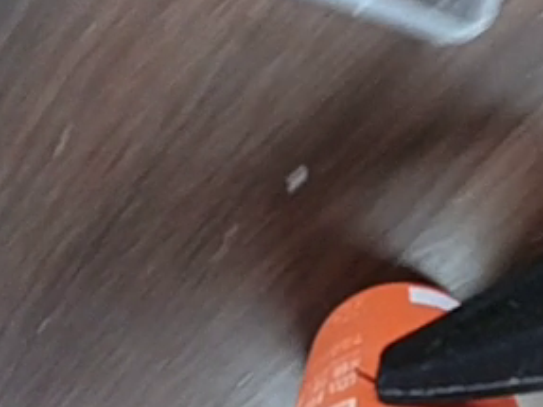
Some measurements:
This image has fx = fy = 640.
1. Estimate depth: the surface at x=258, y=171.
17.9 cm
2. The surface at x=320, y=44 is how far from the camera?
17.6 cm
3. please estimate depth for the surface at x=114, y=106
17.9 cm
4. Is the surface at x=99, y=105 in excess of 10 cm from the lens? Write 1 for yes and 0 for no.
1
